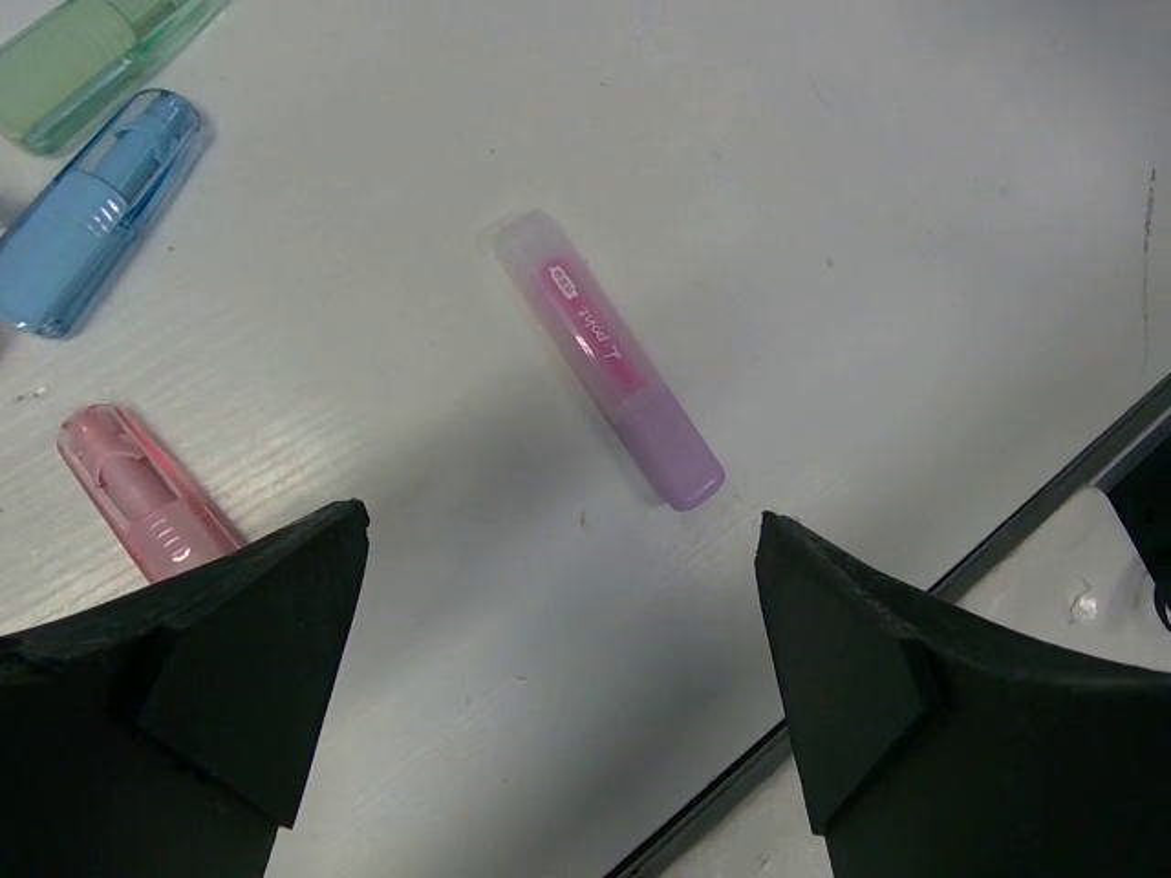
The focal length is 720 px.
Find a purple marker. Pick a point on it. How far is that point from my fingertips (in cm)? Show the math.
Where the fingertips would meet: pixel (556, 526), depth ≈ 14.9 cm
Purple marker: pixel (604, 357), depth ≈ 24.9 cm
Ahead = object depth - fingertip depth = 24.9 - 14.9 = 10.0 cm
Right of the fingertips ≈ 1.3 cm
Down from the fingertips ≈ -4.7 cm
Straight-line distance = √(ahead² + right² + down²) = √(10.0² + 1.3² + (-4.7)²) = 11.1 cm
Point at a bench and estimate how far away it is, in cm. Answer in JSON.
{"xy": [860, 167], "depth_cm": 29.7}
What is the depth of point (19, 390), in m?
0.21
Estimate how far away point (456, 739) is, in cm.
24.1
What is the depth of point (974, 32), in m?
0.32
